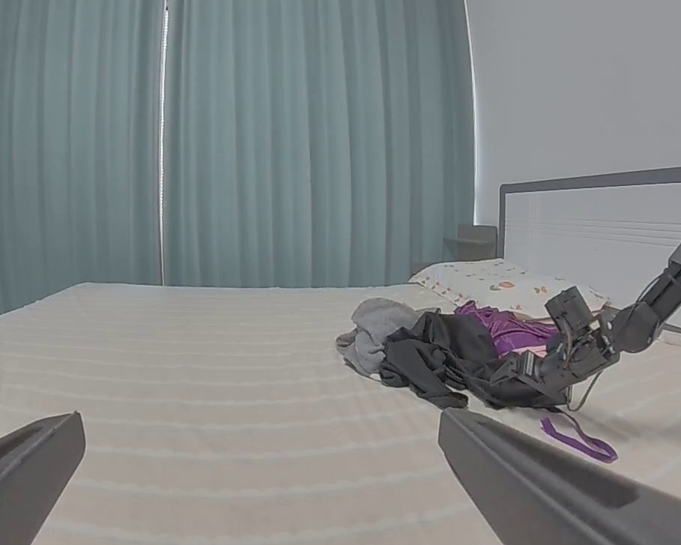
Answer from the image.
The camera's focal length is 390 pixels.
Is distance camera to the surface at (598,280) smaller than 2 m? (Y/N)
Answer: Y
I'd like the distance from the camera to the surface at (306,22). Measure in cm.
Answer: Estimated at 179.6 cm.
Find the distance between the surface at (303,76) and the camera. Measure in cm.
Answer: It's 184.0 cm away.
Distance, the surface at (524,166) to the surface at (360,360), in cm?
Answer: Best guess: 133.6 cm.
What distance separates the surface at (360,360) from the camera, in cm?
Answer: It's 78.7 cm away.
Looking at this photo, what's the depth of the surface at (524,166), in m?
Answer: The camera is 1.661 m from the surface at (524,166).
